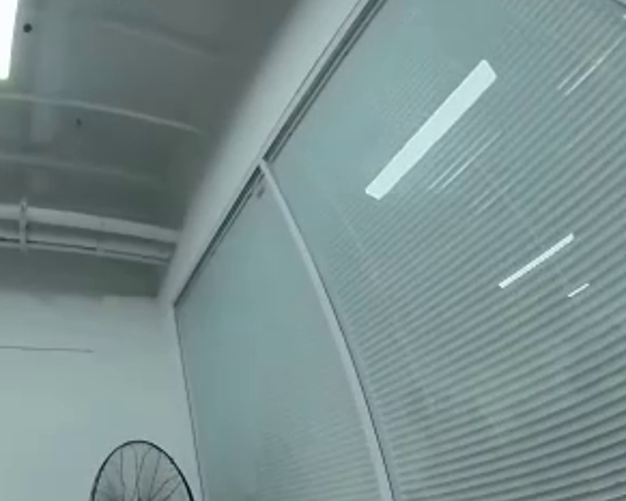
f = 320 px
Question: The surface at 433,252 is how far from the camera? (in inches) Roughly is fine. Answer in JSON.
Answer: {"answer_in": 32}

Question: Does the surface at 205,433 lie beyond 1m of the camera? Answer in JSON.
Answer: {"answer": true}

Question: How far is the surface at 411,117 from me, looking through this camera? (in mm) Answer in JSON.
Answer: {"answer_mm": 943}

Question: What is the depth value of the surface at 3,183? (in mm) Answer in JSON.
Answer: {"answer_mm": 1445}

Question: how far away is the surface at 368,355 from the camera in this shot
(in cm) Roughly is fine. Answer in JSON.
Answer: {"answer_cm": 86}

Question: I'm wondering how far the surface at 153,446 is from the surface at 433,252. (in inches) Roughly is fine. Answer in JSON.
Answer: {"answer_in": 49}

